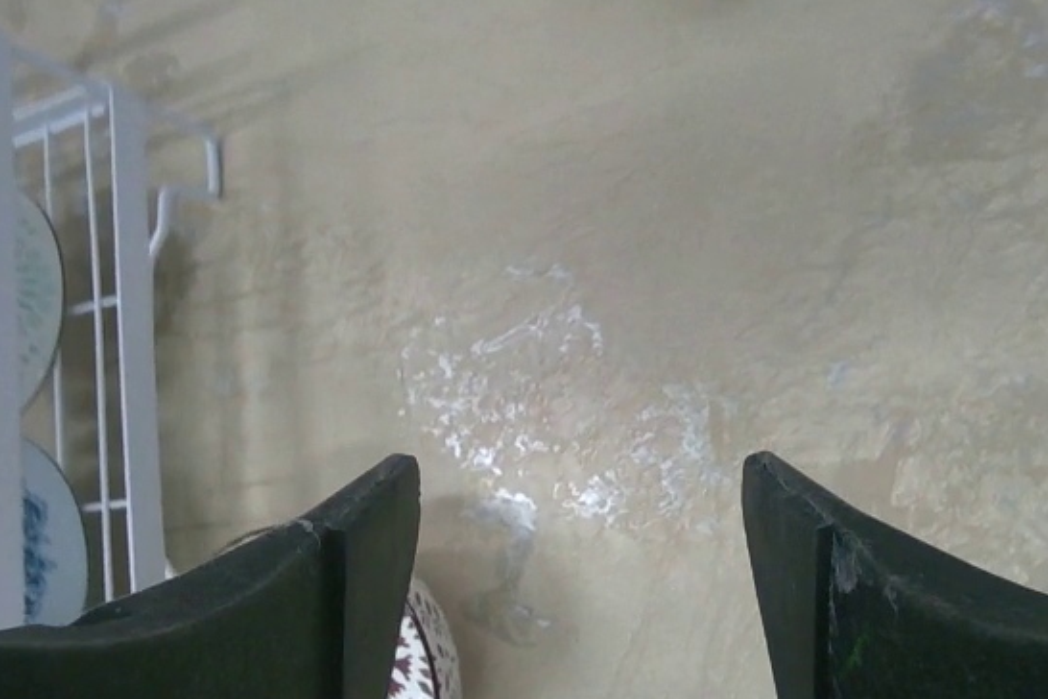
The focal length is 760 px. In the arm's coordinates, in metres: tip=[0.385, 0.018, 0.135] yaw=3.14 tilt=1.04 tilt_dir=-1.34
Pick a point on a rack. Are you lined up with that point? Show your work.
Rack: pixel (2, 160)
Where the gripper would land if lowered vertically: (711, 463)
Gap right in the image ≈ -0.218 m
Gap up in the image ≈ 0.105 m
Image right, in the arm's axes = (cos(yaw), sin(yaw)) = (cos(3.14), sin(3.14)) = (-1.000, 0.002)
Image up, in the arm's axes = (-sin(yaw), cos(yaw)) = (-0.002, -1.000)
Move = gap right · image right + gap up · image up = -0.218 · (-1.000, 0.002) + 0.105 · (-0.002, -1.000) = (0.218, -0.105) m
Target = tip + move = (0.385, 0.018) + (0.218, -0.105) = (0.603, -0.087) m
Distance to move = √(0.218² + (-0.105)²) = 0.242 m
Lined up (within 0.02 m)? 0.242 ≥ 0.02, so no
